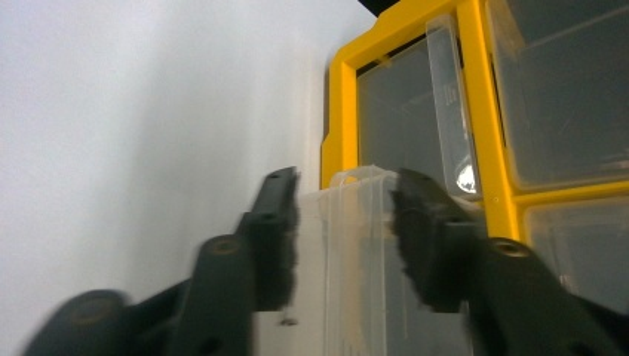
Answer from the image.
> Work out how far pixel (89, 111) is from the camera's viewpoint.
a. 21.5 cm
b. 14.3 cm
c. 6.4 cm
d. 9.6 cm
b
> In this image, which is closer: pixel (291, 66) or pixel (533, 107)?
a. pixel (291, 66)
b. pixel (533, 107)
b
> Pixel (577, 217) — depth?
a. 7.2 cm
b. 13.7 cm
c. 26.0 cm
b
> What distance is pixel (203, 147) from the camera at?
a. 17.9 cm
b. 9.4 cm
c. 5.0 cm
a
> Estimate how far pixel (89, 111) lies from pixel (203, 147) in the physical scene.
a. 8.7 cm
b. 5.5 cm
b
